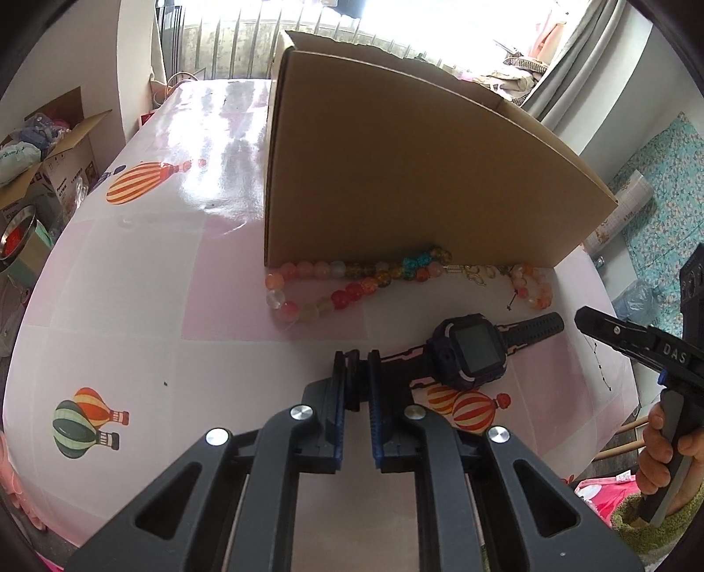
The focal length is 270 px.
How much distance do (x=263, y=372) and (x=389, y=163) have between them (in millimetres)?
107

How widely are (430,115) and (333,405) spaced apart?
113 mm

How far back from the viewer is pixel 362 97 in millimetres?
76

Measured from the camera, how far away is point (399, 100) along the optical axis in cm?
7.9

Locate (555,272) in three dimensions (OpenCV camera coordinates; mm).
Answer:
(223, -26, 235)

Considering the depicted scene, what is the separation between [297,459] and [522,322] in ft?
0.590

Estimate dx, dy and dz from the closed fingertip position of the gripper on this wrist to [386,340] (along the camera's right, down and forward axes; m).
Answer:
(0.018, -0.011, 0.009)

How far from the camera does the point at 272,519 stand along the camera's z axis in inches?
1.53

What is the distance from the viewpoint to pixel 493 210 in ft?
0.478

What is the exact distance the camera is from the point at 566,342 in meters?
0.181

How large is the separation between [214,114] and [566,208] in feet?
1.219

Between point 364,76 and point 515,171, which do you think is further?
point 515,171

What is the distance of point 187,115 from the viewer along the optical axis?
225 millimetres

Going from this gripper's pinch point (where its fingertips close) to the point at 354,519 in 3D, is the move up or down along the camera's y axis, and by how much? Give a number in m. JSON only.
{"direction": "down", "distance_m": 0.061}

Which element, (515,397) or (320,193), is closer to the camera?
(320,193)

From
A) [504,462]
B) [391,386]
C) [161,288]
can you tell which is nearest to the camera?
[504,462]

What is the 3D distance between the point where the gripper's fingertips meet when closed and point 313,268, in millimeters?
56

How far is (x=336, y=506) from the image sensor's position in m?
0.088

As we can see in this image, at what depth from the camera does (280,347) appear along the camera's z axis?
122 mm

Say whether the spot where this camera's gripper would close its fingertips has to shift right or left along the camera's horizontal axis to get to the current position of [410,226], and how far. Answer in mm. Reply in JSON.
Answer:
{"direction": "right", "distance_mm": 32}

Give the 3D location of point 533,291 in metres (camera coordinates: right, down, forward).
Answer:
(0.160, -0.004, 0.202)

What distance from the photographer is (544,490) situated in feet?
0.138

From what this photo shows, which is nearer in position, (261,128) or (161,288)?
(161,288)

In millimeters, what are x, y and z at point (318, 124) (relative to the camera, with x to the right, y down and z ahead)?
(-12, -61, 82)

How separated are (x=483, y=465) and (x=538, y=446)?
11.7 cm

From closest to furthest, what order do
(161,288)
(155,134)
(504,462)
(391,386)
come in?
1. (504,462)
2. (391,386)
3. (161,288)
4. (155,134)

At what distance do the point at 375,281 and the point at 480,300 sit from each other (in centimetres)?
8.1
